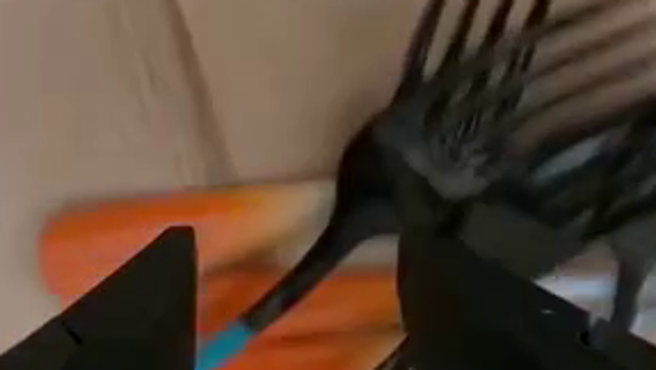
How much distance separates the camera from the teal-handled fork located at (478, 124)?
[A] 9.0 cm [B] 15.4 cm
[B]
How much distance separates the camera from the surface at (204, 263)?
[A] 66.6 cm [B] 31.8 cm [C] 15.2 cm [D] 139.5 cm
[C]
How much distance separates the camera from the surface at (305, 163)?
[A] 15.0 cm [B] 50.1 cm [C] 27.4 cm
[A]
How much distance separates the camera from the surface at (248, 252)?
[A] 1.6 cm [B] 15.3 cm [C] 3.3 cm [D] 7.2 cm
[B]
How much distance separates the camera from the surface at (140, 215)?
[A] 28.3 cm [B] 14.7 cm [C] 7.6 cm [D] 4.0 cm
[B]
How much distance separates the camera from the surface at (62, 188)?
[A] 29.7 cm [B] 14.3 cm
[B]
